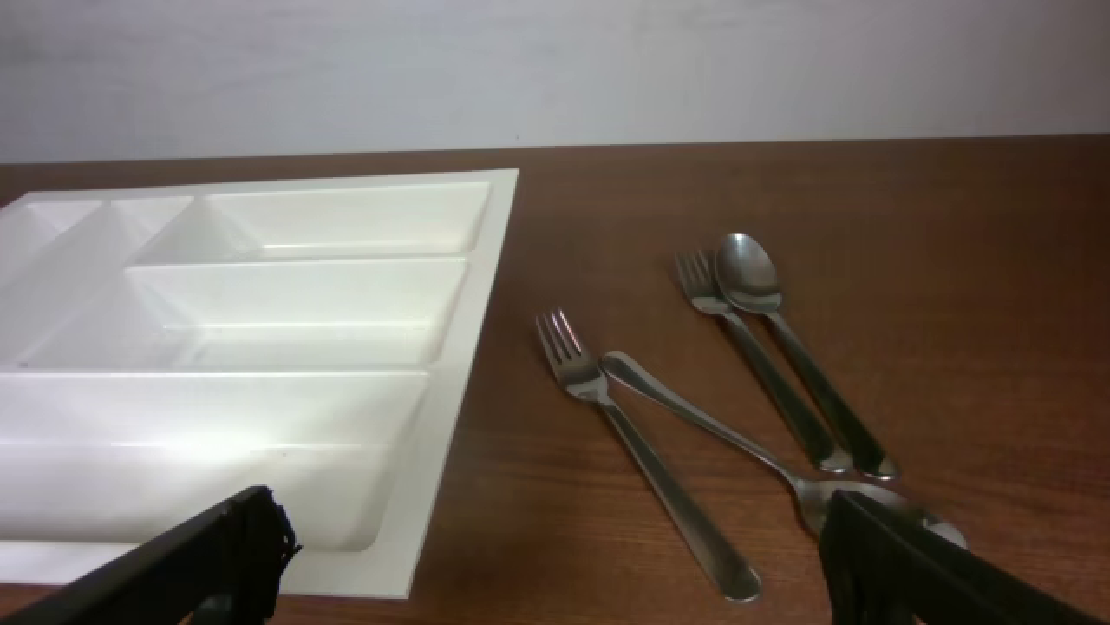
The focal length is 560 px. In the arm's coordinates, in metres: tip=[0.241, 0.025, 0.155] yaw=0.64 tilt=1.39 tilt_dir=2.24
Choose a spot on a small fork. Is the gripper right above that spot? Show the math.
Small fork: at (829, 459)
Spot straight below the gripper: below the picture
Offset right in the picture ≈ 0.122 m
Offset up in the picture ≈ 0.136 m
Picture right, in the arm's axes = (cos(yaw), sin(yaw)) = (cos(0.64), sin(0.64)) = (0.802, 0.597)
Picture up, in the arm's axes = (-sin(yaw), cos(yaw)) = (-0.597, 0.802)
Move = offset right * picture right + offset up * picture up = 0.122 * (0.802, 0.597) + 0.136 * (-0.597, 0.802) = (0.017, 0.182) m
Goal = tip + move = (0.241, 0.025) + (0.017, 0.182) = (0.258, 0.207) m
Length of the move = sqrt(0.017^2 + 0.182^2) = 0.183 m
Lined up (within 0.02 m)? 0.183 >= 0.02, so no
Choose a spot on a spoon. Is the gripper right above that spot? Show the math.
Spoon: at (746, 275)
Spot straight below the gripper: below the picture
Offset right in the picture ≈ 0.119 m
Offset up in the picture ≈ 0.290 m
Picture right, in the arm's axes = (cos(yaw), sin(yaw)) = (cos(0.64), sin(0.64)) = (0.802, 0.597)
Picture up, in the arm's axes = (-sin(yaw), cos(yaw)) = (-0.597, 0.802)
Move = offset right * picture right + offset up * picture up = 0.119 * (0.802, 0.597) + 0.290 * (-0.597, 0.802) = (-0.078, 0.304) m
Goal = tip + move = (0.241, 0.025) + (-0.078, 0.304) = (0.163, 0.329) m
Length of the move = sqrt((-0.078)^2 + 0.304^2) = 0.314 m
Lined up (within 0.02 m)? 0.314 >= 0.02, so no
